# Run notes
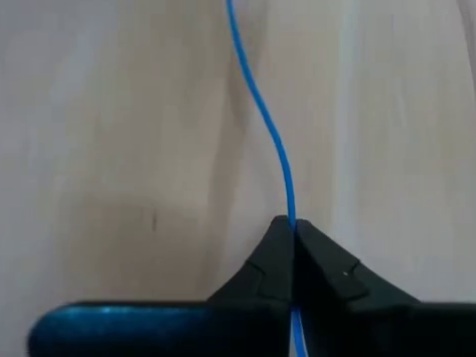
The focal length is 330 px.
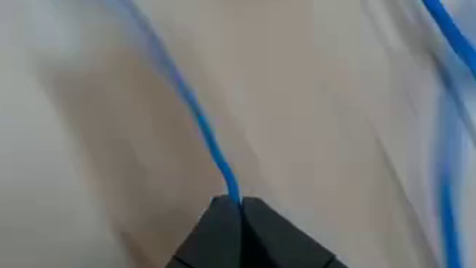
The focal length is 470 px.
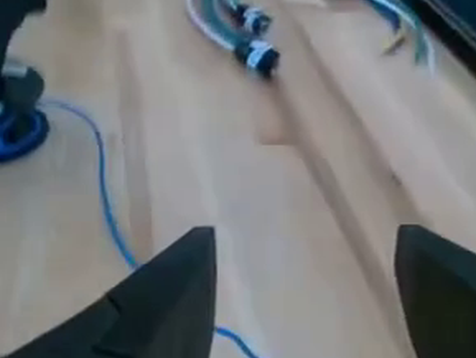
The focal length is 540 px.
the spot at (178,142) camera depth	34.8 cm
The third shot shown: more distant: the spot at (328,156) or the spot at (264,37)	the spot at (264,37)
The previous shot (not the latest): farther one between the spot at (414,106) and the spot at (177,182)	the spot at (414,106)
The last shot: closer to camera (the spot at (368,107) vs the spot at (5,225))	the spot at (5,225)
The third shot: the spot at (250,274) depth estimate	28.0 cm
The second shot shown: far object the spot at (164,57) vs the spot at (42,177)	the spot at (164,57)
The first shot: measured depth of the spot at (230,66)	11.6 cm
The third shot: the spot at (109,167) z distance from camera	32.3 cm
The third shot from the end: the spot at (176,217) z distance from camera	10.0 cm
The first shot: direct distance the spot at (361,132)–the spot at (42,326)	11.2 cm
